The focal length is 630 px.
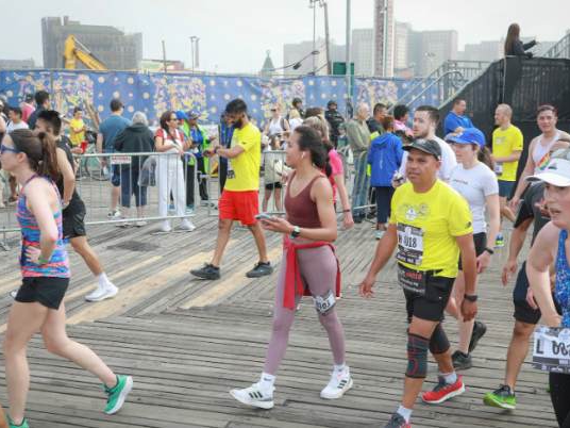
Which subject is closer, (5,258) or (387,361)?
(387,361)

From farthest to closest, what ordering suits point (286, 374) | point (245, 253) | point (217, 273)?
point (245, 253) → point (217, 273) → point (286, 374)

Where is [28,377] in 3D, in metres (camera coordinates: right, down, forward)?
(-1.58, 1.01, 3.95)

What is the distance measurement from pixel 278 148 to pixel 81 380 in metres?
10.4

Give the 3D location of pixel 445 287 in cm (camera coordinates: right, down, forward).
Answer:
(101, 47, 398)

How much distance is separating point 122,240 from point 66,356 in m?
6.23

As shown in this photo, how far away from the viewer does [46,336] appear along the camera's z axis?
159 inches

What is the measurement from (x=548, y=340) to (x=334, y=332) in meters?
2.11

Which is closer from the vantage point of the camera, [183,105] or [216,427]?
[216,427]

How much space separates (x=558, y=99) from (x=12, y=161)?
14050mm

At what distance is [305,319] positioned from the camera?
6.29m

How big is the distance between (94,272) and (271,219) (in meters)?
3.41

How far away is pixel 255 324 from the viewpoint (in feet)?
20.3

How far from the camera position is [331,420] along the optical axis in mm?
4200

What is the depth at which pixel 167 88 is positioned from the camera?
20649mm

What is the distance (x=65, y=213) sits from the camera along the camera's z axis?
649cm

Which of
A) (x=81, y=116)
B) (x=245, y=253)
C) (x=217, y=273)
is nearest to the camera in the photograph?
(x=217, y=273)

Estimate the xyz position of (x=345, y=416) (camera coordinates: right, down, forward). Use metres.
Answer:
(0.40, 1.36, 4.24)

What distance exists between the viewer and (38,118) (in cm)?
647

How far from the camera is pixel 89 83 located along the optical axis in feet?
65.3

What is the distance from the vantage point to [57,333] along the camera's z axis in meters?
4.06

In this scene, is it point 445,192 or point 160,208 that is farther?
point 160,208

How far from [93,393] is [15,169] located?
173cm
